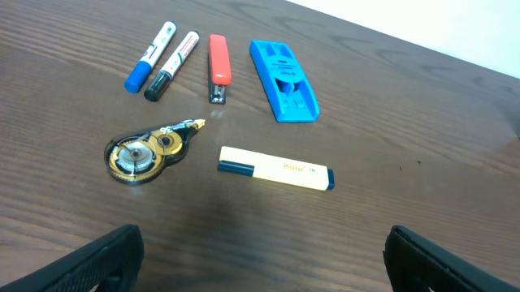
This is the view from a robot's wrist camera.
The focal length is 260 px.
What movement along the gripper's own three axes takes its tips to the black cap at (x=156, y=89)? Answer: left 4.3 in, up 0.2 in and forward 7.9 in
